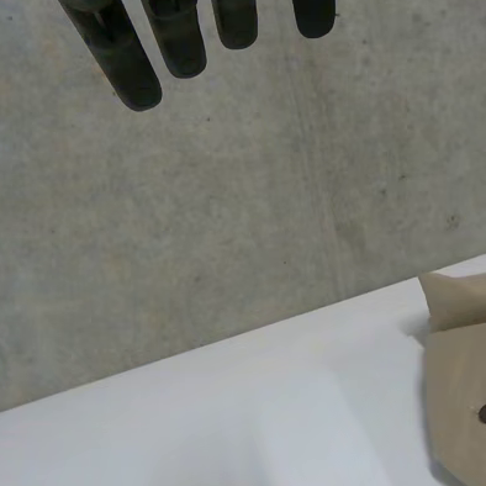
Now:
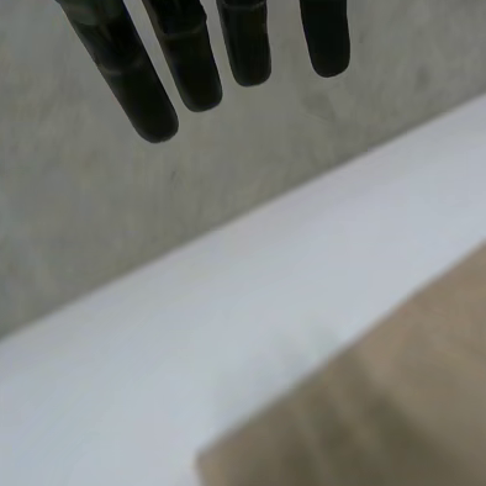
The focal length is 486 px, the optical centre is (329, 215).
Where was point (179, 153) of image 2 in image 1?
[206, 260]
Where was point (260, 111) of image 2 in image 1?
[294, 231]
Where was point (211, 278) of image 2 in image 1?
[218, 404]
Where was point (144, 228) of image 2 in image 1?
[158, 326]
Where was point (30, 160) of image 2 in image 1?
[64, 244]
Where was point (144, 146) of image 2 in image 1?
[177, 247]
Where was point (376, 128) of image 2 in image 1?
[401, 263]
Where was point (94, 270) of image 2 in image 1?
[98, 360]
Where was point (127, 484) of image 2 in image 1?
out of view
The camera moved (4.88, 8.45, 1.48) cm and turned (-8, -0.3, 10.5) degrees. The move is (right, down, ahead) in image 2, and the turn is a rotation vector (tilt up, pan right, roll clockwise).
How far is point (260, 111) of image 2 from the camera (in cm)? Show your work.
In image 1: (294, 231)
Lens distortion: small
Without the rotation = (294, 231) rotated by (8, 0.3, -10.5) degrees = (294, 169)
Parallax in y = 169 − 111 = 58 px
Pixels from centre = 169 − 215 = -46 px
Depth = (focal length × move down − pixels from centre × move ahead) ÷ parallax = (486 × 8.45 − (-46) × 1.48) ÷ 58 = (4106.7 − (-68.08)) ÷ 58 = 4174.78 ÷ 58 = 72.0 cm
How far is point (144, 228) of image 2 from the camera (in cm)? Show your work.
In image 1: (158, 326)
Lens distortion: small
Without the rotation = (158, 326) rotated by (8, 0.3, -10.5) degrees = (182, 285)
Parallax in y = 285 − 228 = 57 px
Pixels from centre = 285 − 215 = 70 px
Depth = (focal length × move down − pixels from centre × move ahead) ÷ parallax = (486 × 8.45 − 70 × 1.48) ÷ 57 = (4106.7 − 103.6) ÷ 57 = 4003.1 ÷ 57 = 70.2 cm
